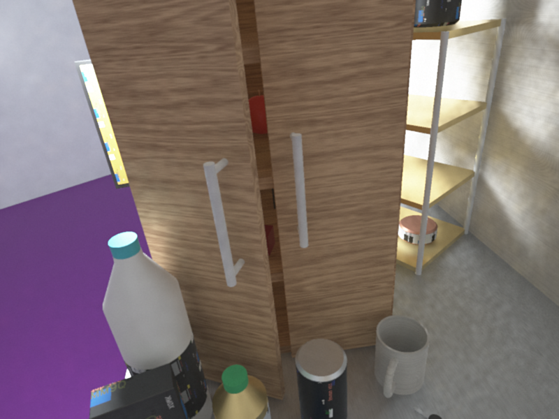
how far away is the bottle located at <240, 396> from the camera in this shot
Report lengths in centimetres.
Answer: 43.6 cm.
how far away is the can located at <322, 380> from the camera in this shot
Report lengths in centimetres.
Answer: 45.0 cm.
how far away is point <240, 390> from the camera in this shot
Report lengths in centimetres.
Answer: 43.2 cm.
how far away is point <455, 239> from the camera in this shot
Report lengths in centimetres.
Answer: 87.3 cm.
how far away is point <86, 68> from the camera in this shot
Report lengths in centimetres.
Answer: 86.3 cm.
